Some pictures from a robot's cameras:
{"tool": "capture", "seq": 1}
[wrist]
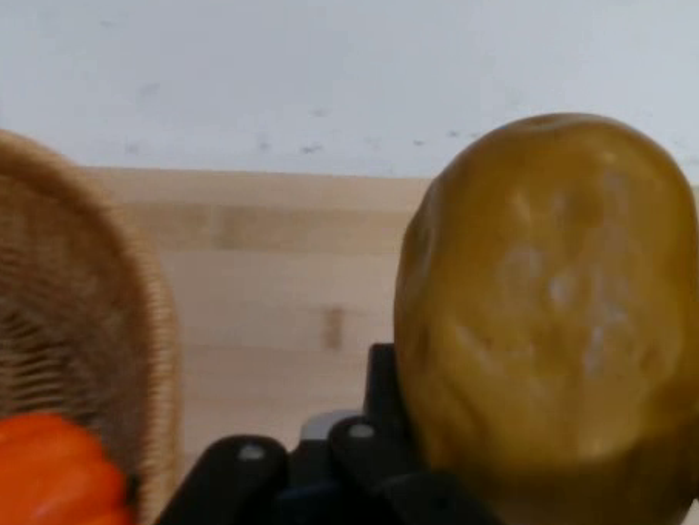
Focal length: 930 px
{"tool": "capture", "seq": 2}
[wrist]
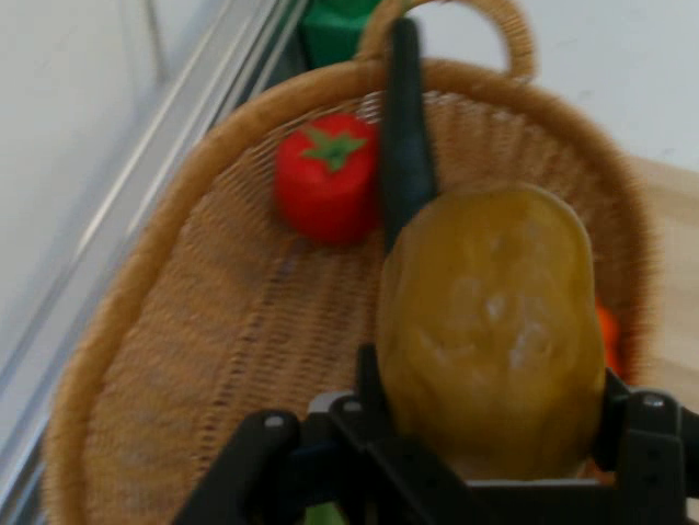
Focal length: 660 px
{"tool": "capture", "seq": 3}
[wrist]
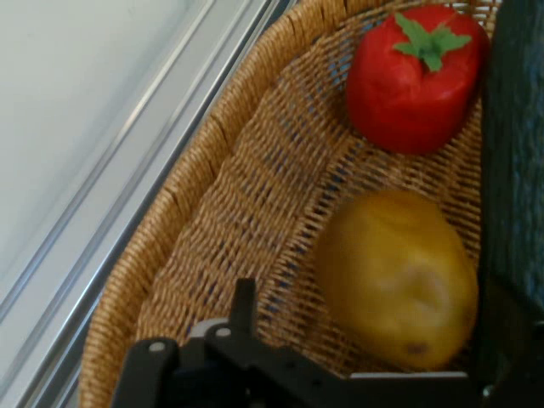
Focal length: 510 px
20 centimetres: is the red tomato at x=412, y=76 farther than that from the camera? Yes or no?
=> Yes
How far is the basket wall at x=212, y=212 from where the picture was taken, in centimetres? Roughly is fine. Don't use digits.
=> Twenty-six centimetres
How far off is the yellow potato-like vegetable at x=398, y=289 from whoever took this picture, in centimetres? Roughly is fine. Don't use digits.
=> Twenty-one centimetres
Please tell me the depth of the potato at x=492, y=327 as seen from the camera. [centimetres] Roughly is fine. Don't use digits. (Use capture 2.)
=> Fourteen centimetres
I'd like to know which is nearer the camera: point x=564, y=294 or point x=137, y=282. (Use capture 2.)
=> Point x=564, y=294
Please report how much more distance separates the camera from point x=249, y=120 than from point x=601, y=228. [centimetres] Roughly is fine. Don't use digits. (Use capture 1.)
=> Thirty-four centimetres
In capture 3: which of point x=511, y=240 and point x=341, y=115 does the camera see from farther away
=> Point x=341, y=115
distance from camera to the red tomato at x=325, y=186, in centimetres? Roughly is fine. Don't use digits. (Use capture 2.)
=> Thirty-eight centimetres
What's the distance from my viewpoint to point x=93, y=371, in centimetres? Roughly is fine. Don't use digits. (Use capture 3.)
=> Twenty centimetres
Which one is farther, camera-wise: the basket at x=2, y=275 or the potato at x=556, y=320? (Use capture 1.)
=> The basket
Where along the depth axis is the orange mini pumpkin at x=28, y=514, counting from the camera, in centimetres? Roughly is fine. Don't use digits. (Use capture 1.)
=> Twenty-nine centimetres
